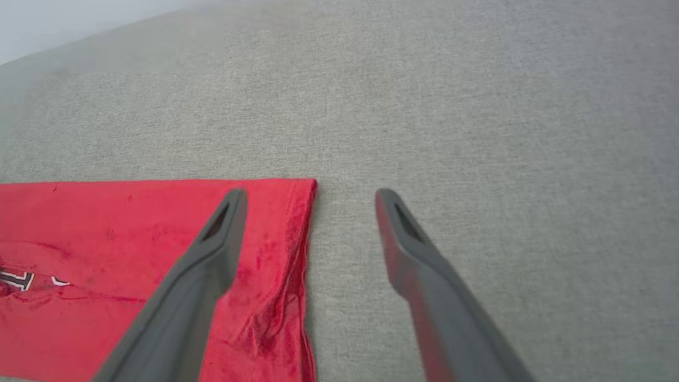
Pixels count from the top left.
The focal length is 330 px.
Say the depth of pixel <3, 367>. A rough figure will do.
22 centimeters.
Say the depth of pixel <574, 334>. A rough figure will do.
18 centimeters.
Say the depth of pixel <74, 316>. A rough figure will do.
22 centimeters.
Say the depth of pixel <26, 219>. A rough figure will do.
26 centimeters.
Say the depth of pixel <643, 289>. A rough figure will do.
18 centimeters.
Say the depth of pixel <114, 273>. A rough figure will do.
22 centimeters.
